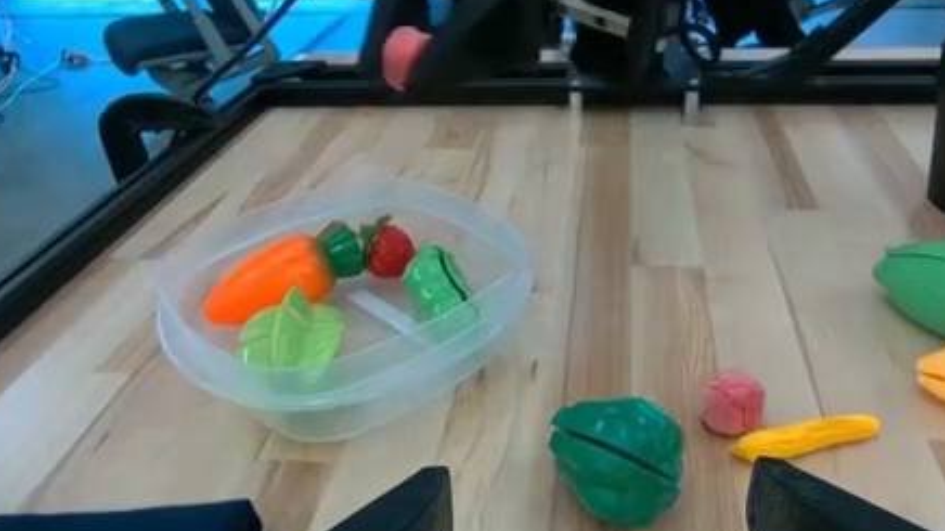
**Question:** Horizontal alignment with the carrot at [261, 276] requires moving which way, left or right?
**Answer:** left

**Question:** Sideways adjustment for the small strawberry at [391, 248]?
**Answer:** left 9.3cm

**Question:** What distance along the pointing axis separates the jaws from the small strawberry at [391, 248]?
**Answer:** 31.2cm

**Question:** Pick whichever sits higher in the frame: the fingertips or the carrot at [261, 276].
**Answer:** the carrot at [261, 276]

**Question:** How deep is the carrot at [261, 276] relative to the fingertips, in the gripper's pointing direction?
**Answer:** 27.1cm

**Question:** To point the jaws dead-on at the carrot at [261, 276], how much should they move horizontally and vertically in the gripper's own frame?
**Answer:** left 15.5cm, then down 2.4cm

